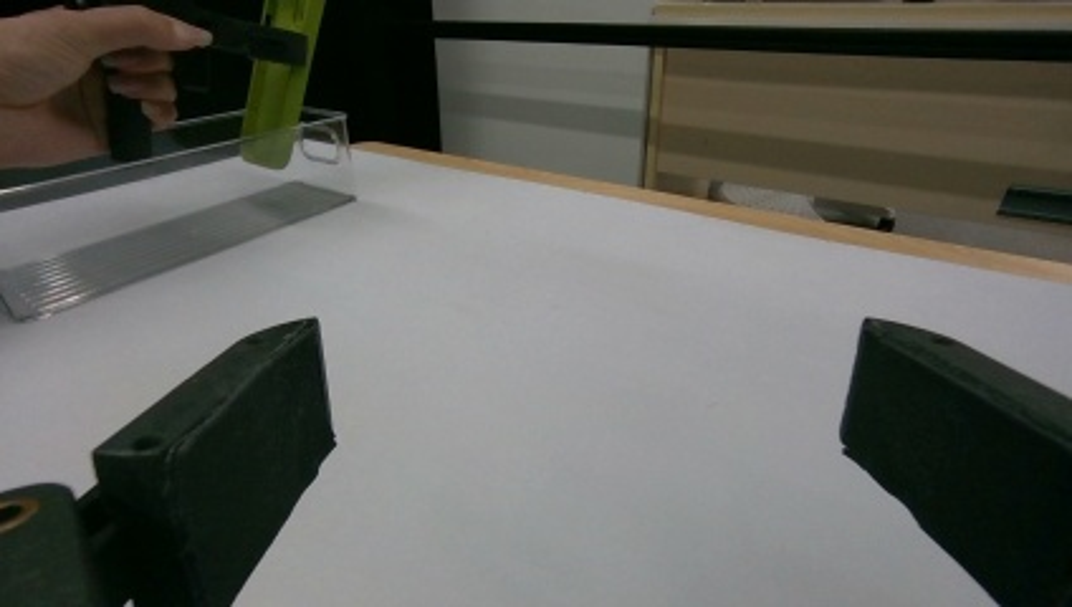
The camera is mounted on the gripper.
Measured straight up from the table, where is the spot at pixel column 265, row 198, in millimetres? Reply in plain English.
It's 28 mm up.

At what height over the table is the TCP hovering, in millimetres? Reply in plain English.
The drop is 99 mm.

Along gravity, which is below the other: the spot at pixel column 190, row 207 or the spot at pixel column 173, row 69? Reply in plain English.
The spot at pixel column 190, row 207 is lower.

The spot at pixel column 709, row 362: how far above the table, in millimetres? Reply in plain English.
Its height is 0 mm.

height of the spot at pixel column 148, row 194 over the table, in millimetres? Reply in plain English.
It's 53 mm up.

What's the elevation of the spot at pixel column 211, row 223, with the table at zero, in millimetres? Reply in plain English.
It's 22 mm up.

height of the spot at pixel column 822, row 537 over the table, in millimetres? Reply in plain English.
Its height is 0 mm.

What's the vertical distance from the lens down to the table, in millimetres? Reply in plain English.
It's 160 mm up.

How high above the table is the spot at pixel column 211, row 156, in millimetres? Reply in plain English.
Its height is 67 mm.

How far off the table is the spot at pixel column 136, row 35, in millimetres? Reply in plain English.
Its height is 143 mm.

